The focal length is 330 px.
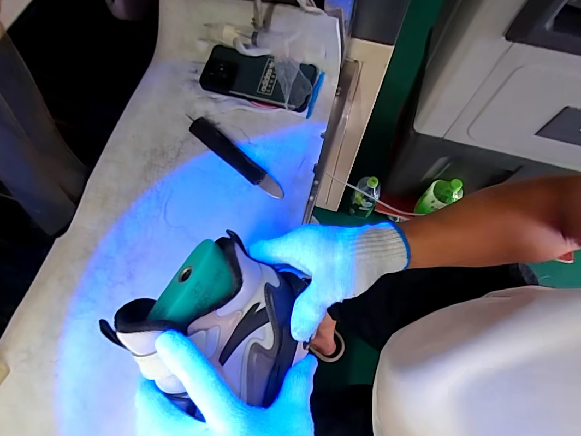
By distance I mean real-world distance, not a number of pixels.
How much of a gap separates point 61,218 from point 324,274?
0.343m

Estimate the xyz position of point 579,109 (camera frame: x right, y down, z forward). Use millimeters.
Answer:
(521, -196, 603)

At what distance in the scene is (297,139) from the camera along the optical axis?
49.0cm

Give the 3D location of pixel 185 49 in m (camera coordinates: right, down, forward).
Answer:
(-0.172, -0.275, 0.547)

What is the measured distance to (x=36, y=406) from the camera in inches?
14.36

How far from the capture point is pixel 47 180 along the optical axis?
0.399m

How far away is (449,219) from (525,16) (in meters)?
0.358

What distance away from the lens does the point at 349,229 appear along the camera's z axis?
35.5 cm

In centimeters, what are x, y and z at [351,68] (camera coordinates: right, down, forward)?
(10.2, -25.1, 55.9)

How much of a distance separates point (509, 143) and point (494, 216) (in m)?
0.465

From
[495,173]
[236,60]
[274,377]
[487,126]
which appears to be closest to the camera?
[274,377]

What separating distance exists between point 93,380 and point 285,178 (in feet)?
1.091

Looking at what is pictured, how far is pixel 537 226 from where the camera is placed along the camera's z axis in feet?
1.216

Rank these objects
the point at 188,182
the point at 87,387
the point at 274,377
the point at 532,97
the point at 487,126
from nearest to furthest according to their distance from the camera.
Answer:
the point at 274,377
the point at 87,387
the point at 188,182
the point at 532,97
the point at 487,126

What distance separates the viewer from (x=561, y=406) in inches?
6.23

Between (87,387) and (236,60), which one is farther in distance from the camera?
(236,60)

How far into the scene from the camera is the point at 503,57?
553 millimetres

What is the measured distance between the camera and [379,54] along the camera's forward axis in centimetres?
53.2

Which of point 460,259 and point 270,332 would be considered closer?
point 270,332

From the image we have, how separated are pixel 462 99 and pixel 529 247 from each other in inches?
15.32

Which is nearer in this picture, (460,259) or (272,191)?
(460,259)

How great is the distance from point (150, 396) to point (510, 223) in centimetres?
39.5

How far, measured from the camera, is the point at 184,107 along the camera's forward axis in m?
0.495
